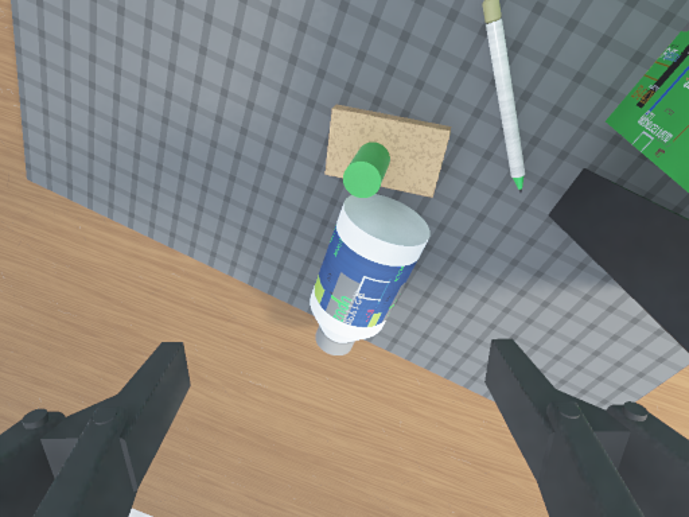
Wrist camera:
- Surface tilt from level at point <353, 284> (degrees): 8
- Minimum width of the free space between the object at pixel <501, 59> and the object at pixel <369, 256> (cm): 5.7
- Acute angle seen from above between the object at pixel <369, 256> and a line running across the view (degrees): 72
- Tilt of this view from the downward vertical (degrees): 35
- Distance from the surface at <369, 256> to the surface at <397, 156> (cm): 6.5
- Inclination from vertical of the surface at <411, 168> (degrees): 90
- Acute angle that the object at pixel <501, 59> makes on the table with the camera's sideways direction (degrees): 70
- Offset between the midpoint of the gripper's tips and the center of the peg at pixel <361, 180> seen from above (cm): 2.0
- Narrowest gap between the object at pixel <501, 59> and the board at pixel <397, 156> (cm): 2.8
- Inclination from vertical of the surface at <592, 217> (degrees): 0
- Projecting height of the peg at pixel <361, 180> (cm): 3.6
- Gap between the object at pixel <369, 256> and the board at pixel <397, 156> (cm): 0.7
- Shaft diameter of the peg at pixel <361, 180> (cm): 2.1
